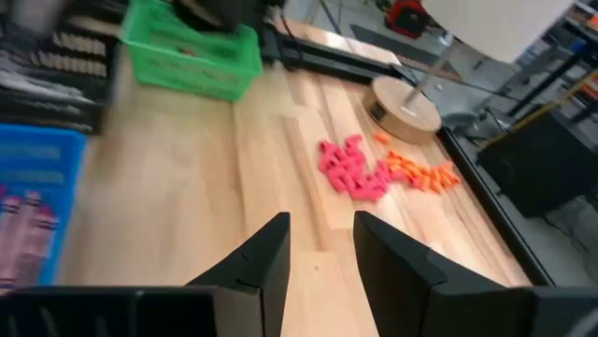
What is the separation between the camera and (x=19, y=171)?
22.8 cm

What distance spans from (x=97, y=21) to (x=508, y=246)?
650mm

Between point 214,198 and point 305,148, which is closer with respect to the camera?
point 214,198

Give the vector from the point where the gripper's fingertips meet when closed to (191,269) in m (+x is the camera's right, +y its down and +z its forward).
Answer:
(-0.099, 0.063, 0.141)

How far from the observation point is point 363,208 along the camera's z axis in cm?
37.3

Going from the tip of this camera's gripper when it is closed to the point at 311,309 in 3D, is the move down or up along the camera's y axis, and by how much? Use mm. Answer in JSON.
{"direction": "down", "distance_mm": 105}

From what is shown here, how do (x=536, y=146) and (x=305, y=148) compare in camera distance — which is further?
(x=536, y=146)

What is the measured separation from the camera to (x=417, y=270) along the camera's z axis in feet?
0.213

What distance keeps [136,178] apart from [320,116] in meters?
0.272

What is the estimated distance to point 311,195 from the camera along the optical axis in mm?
354

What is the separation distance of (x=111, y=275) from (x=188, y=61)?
23.2 cm

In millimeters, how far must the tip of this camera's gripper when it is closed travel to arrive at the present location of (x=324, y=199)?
249

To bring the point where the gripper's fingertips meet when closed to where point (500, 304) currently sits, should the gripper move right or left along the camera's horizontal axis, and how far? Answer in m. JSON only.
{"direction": "right", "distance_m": 0.018}

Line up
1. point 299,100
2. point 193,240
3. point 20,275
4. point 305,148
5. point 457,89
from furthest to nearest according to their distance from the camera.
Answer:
point 457,89
point 299,100
point 305,148
point 193,240
point 20,275

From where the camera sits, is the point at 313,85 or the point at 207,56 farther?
the point at 313,85

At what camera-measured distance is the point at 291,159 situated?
0.377 metres

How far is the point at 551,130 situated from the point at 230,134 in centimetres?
223.6

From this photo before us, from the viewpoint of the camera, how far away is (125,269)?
231 millimetres

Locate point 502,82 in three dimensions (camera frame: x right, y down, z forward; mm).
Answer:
(2521, -1079, 3702)

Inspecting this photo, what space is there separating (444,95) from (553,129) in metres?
1.202

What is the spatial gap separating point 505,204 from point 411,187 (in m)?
2.083

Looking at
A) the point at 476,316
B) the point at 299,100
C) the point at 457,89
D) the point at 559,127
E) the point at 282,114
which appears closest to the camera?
the point at 476,316

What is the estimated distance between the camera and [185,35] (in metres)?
0.417

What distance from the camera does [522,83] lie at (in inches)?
137.73

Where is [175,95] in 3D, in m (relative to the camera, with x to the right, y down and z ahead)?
(-0.150, -0.092, 0.369)

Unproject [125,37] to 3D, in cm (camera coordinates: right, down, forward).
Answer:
(-18.1, -13.9, 31.5)

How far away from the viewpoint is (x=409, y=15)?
3.461m
